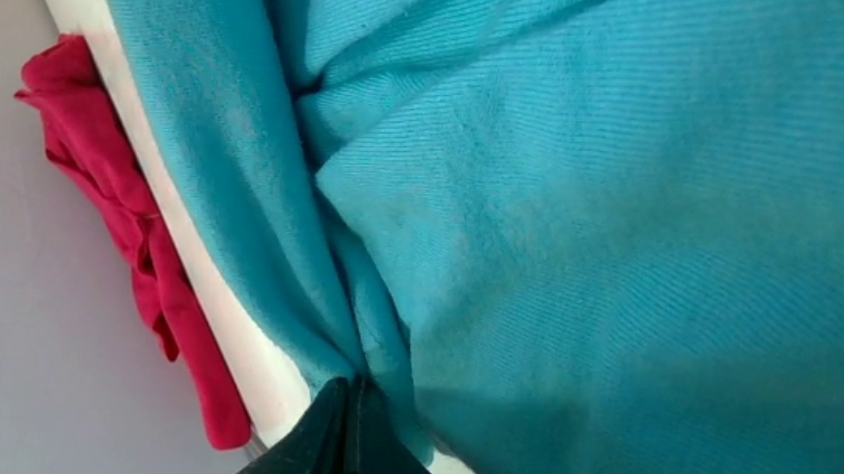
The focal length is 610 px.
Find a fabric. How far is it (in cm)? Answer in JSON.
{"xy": [89, 146], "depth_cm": 41.4}
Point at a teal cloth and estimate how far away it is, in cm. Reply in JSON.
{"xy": [538, 188], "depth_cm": 7.1}
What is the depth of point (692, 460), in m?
0.067
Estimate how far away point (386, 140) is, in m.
0.091
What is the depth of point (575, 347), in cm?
7.8
